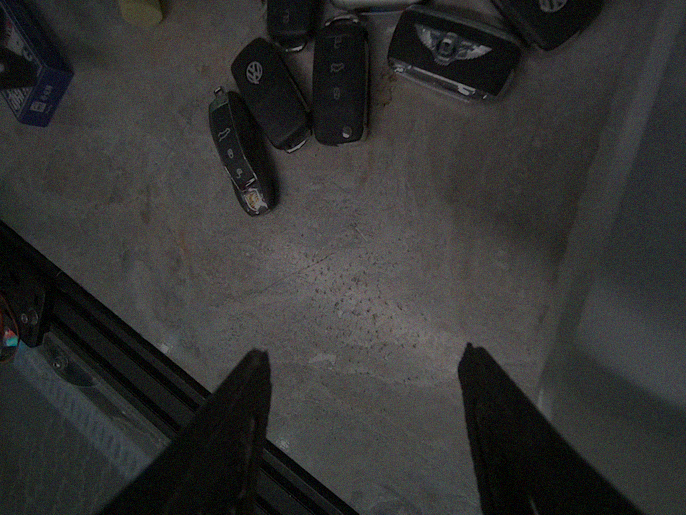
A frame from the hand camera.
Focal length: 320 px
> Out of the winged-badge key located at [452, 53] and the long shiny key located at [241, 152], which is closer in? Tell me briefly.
The winged-badge key is closer to the camera.
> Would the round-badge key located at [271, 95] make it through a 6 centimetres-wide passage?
yes
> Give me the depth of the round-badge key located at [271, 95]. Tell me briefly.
Roughly 20.9 centimetres from the viewpoint.
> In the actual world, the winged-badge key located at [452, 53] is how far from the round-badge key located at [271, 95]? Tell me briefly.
Somewhere around 11.5 centimetres.
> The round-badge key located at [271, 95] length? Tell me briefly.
I'd say 7.3 centimetres.
